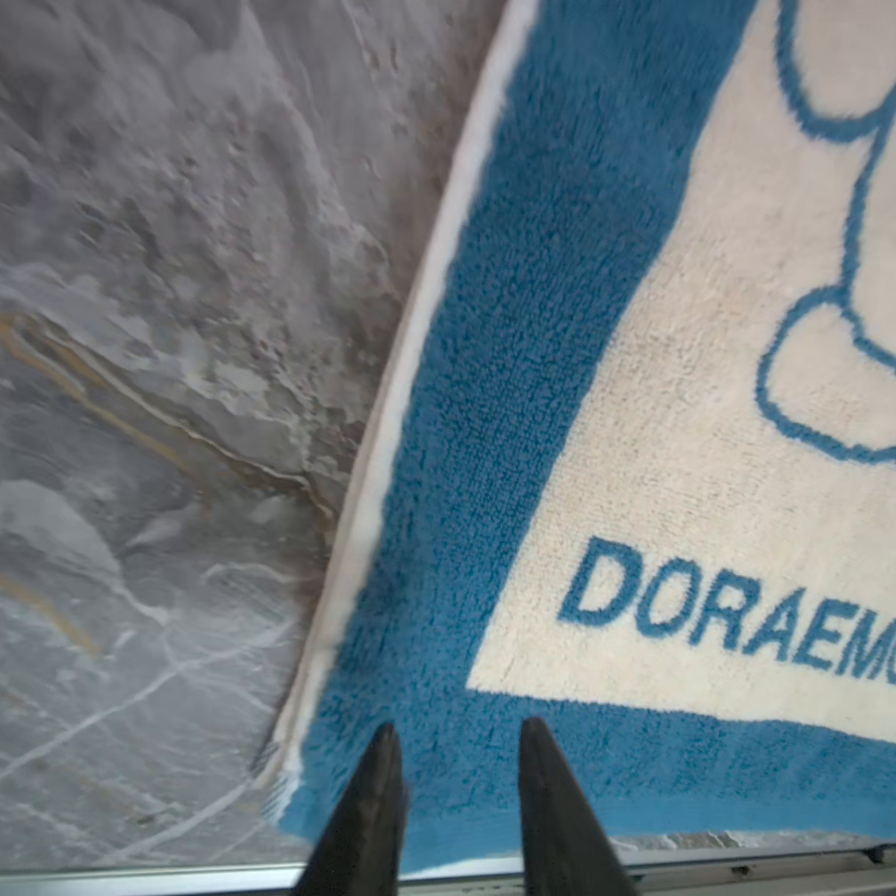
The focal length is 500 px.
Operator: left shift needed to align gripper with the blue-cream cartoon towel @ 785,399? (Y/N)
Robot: N
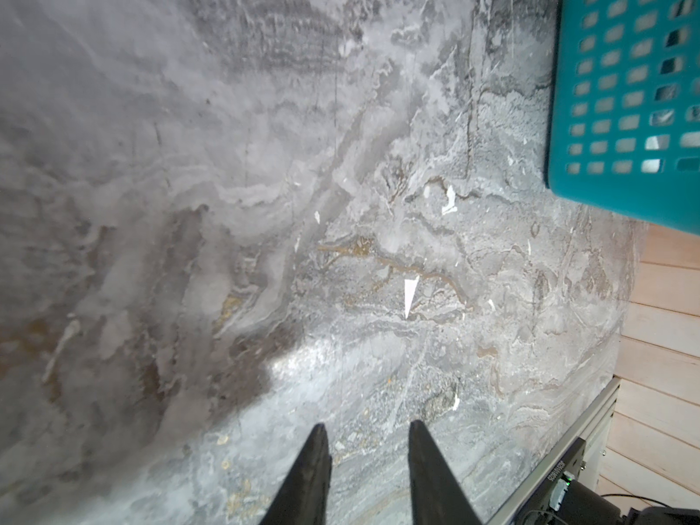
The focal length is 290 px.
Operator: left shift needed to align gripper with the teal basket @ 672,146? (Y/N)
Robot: N
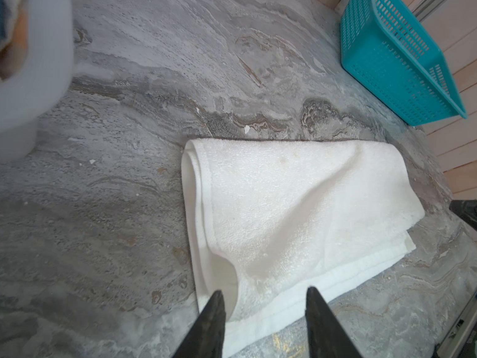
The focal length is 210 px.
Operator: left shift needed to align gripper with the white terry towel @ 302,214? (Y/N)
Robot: N
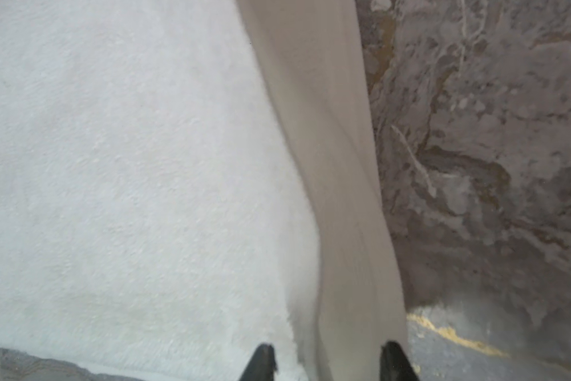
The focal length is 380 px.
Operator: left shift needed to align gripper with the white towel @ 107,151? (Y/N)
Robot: Y
